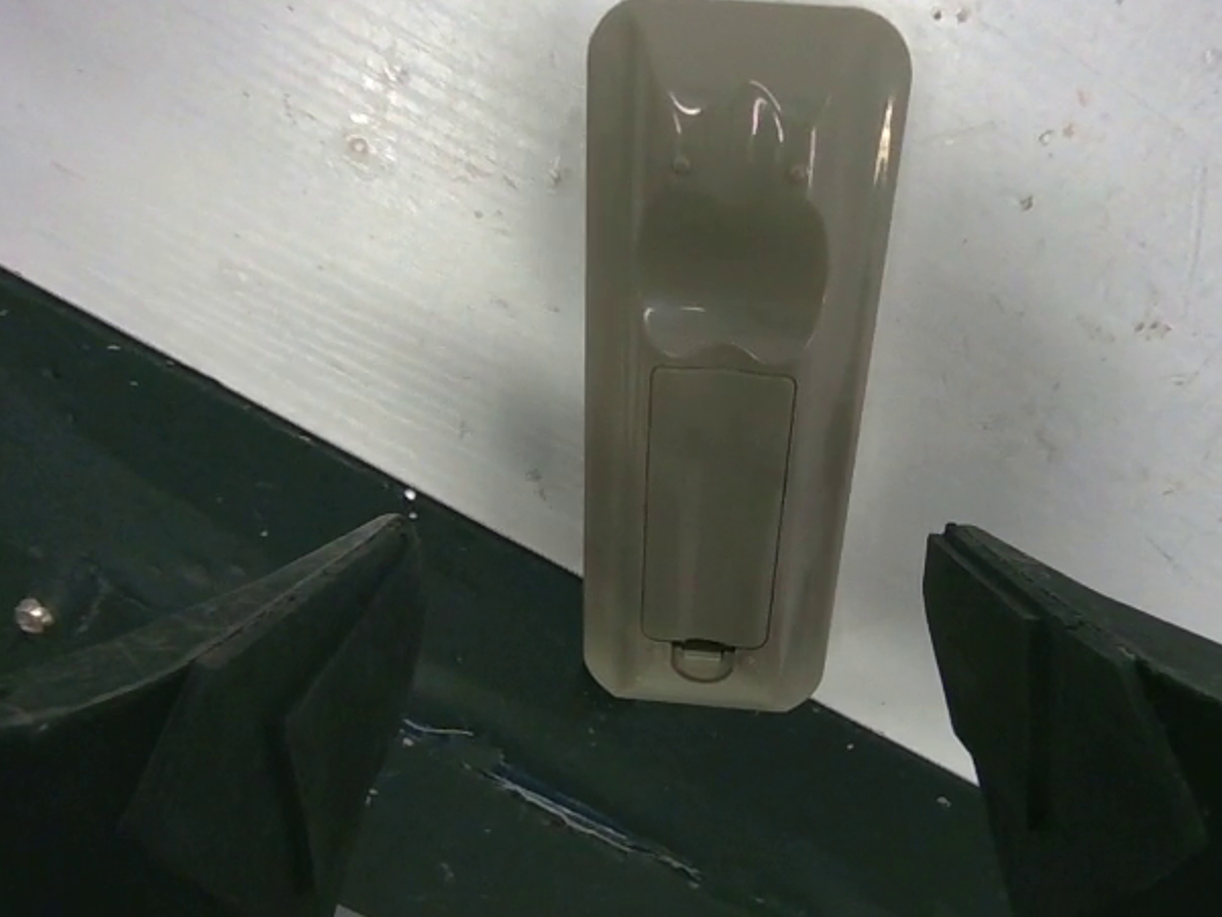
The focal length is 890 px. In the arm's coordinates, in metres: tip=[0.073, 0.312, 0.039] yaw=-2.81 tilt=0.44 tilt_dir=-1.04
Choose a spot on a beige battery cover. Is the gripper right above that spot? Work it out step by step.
Beige battery cover: at (750, 92)
Going straight down, the gripper lands at: (679, 508)
Gap right in the picture ≈ 0.010 m
Gap up in the picture ≈ 0.069 m
Picture right, in the arm's axes = (cos(yaw), sin(yaw)) = (cos(-2.81), sin(-2.81)) = (-0.946, -0.326)
Picture up, in the arm's axes = (-sin(yaw), cos(yaw)) = (0.326, -0.946)
Move = gap right × picture right + gap up × picture up = 0.010 × (-0.946, -0.326) + 0.069 × (0.326, -0.946) = (0.013, -0.069) m
Goal = tip + move = (0.073, 0.312) + (0.013, -0.069) = (0.086, 0.243) m
Distance to move = √(0.013² + (-0.069)²) = 0.070 m
Lined up (within 0.02 m)? 0.070 ≥ 0.02, so no
